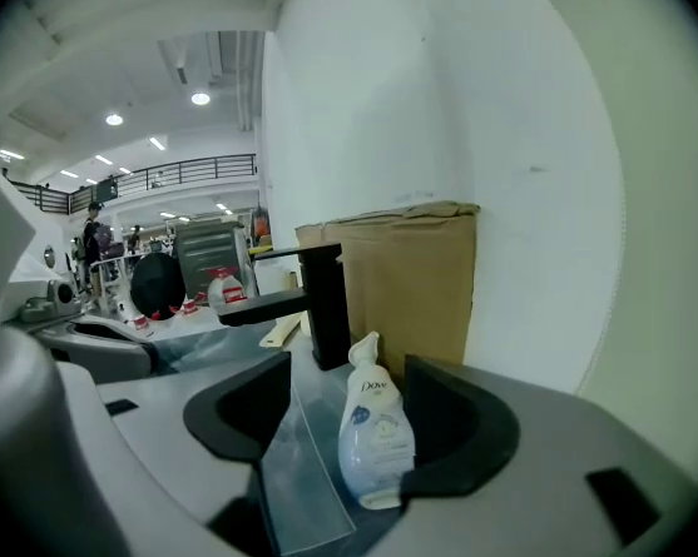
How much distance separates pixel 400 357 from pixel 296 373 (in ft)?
0.471

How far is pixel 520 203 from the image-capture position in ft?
0.275

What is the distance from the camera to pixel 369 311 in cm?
26.0

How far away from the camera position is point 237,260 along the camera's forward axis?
4.390 ft

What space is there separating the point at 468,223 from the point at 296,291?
0.660 ft

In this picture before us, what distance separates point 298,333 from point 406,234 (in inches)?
10.72

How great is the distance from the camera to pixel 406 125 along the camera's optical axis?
170 mm

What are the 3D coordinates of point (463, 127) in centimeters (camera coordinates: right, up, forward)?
(8.8, 11.5, 10.7)

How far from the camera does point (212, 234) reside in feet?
3.977

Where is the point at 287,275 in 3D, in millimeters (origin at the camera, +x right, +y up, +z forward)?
(-359, 13, 1078)

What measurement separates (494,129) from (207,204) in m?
7.395

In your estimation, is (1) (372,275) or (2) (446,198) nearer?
(2) (446,198)

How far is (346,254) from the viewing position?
298 mm

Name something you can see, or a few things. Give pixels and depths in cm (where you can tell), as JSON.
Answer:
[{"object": "black faucet", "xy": [320, 306], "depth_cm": 23.1}, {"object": "bottle", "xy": [374, 432]}]

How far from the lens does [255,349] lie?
41.8 cm

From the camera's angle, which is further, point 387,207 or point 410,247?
point 387,207

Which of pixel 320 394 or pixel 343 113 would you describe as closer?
pixel 320 394

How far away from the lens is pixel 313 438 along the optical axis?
0.155m
